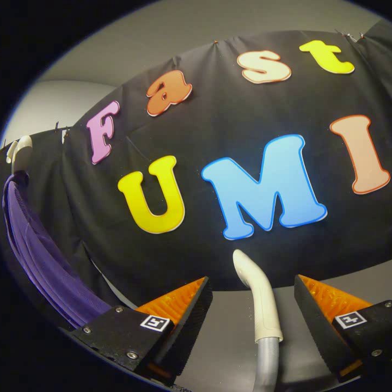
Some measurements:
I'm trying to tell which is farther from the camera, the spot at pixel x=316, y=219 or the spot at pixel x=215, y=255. spot at pixel x=215, y=255
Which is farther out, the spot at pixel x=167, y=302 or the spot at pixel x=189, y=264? spot at pixel x=189, y=264
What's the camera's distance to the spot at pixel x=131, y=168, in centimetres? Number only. 75.5
